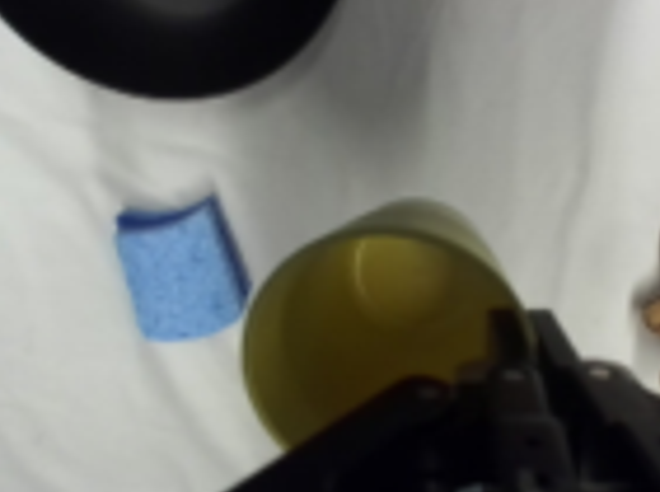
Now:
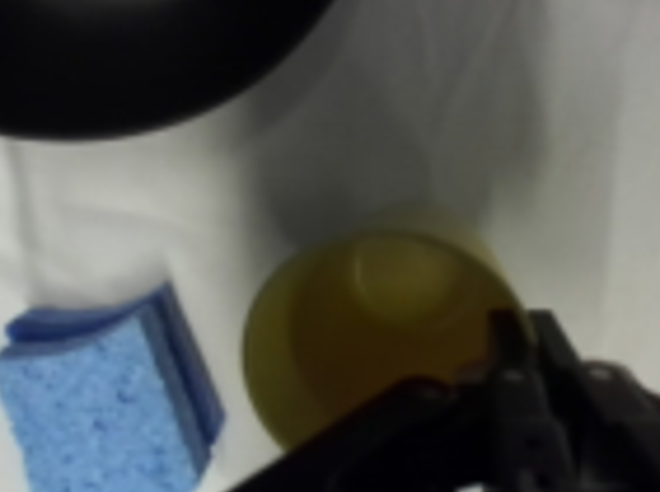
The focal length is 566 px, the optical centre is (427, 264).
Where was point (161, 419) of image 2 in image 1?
[218, 273]
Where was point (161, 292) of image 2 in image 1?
[211, 198]
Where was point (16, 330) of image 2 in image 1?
[122, 220]
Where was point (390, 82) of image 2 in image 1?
[358, 60]
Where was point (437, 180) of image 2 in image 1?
[390, 125]
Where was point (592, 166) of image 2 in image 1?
[492, 117]
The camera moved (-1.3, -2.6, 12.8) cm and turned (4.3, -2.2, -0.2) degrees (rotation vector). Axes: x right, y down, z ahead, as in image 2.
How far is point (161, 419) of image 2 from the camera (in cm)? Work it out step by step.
In image 1: (218, 273)
Lens distortion: small
With the camera's turn undone = (218, 273) rotated by (-4.3, 2.2, 0.2) degrees = (242, 315)
Shift in y = 315 − 419 = -104 px
Pixels from centre = 315 − 264 = 51 px
Depth = (focal length × move down − pixels from centre × move ahead) / shift = (566 × (-2.6) − 51 × 12.8) / (-104) = (-1471.6 − 652.8) / (-104) = -2124.4 / (-104) = 20.4 cm
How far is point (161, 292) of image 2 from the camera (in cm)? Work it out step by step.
In image 1: (211, 198)
Lens distortion: small
With the camera's turn undone = (211, 198) rotated by (-4.3, 2.2, 0.2) degrees = (237, 241)
Shift in x = 237 − 161 = 76 px
Pixels from centre = 237 − 427 = -190 px
Depth = (focal length × move right − pixels from centre × move ahead) / shift = (566 × (-1.3) − (-190) × 12.8) / 76 = (-735.8 − (-2432)) / 76 = 1696.2 / 76 = 22.3 cm
